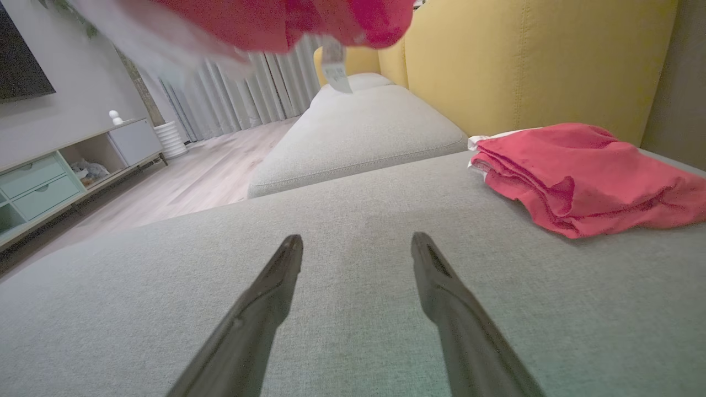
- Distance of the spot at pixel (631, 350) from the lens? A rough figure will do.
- 14 cm.
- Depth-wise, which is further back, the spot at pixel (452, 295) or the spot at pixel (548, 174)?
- The spot at pixel (548, 174).
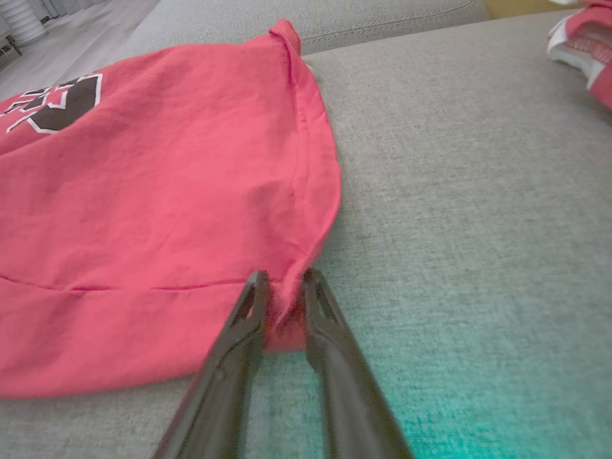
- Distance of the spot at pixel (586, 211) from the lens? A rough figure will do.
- 12 cm.
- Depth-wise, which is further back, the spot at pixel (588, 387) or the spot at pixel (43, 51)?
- The spot at pixel (43, 51).
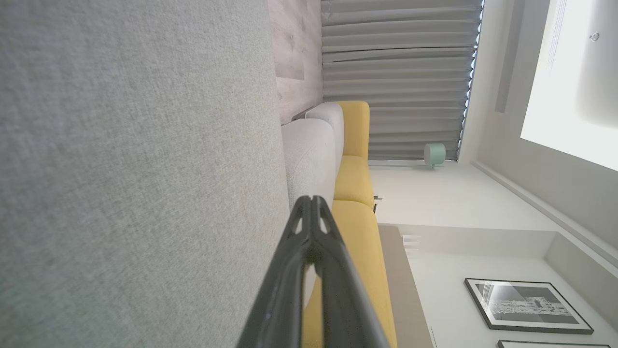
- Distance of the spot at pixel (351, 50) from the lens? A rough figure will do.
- 322 cm.
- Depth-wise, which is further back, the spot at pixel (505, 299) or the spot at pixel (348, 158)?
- The spot at pixel (348, 158).
